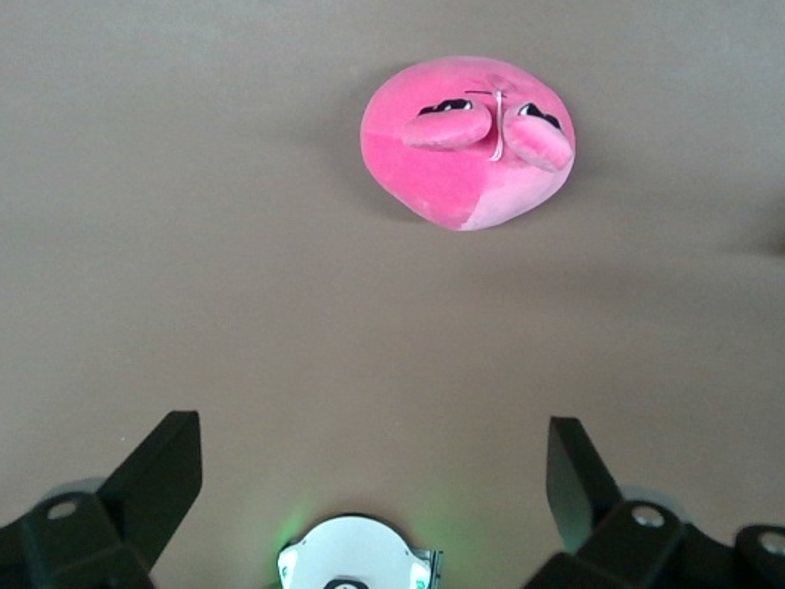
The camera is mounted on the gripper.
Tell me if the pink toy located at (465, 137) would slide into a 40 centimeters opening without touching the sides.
yes
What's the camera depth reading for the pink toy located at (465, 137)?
39.7 centimeters
